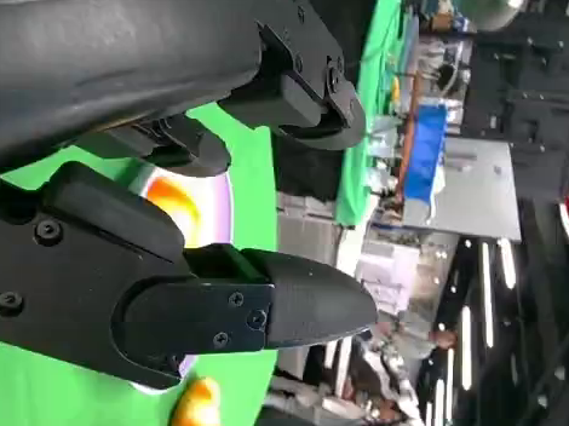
From this vantage point, how far off is the surface at [488, 91]? I need it in meters. Roughly is fine.
Answer:
2.4
What's the spatial distance between the surface at [539, 288] and the surface at [517, 57]? I need it in meters. Roughly is fine.
Answer:
3.1
Judging from the image, how far is the surface at [488, 91] from the surface at [320, 162]? I need it in meters. Roughly is fine.
Answer:
1.6
For my depth test, please say which of the surface at [447, 222] and the surface at [517, 57] is the farther object.
Answer:
surface at [517, 57]
Farther one, the surface at [507, 202] or the surface at [320, 162]?
Answer:
surface at [507, 202]
Tell me the distance from the viewpoint to the surface at [529, 96]. I need it in meters. Roughly is fine.
Answer:
2.3
How far back from the lens is the surface at [539, 288]? I need it in meters. Roughly is fine.
Answer:
4.7
